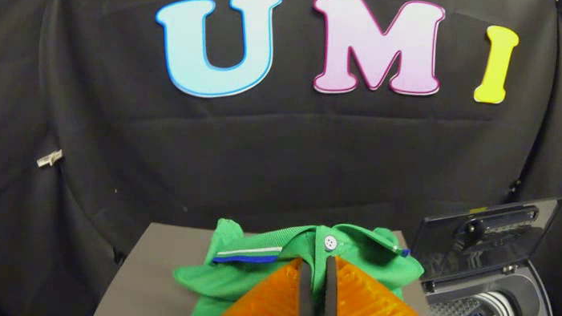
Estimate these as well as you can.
the spot at pixel (365, 311) depth (from camera) (m)	0.080
the spot at pixel (470, 0) depth (from camera) (m)	0.482
the spot at pixel (214, 86) vs the spot at pixel (439, 167) nearer camera	spot at pixel (214, 86)
the spot at pixel (116, 45) depth estimate (m)	0.571
distance from camera to the spot at pixel (113, 134) (m)	0.712
camera range to the spot at pixel (483, 261) (m)	0.384
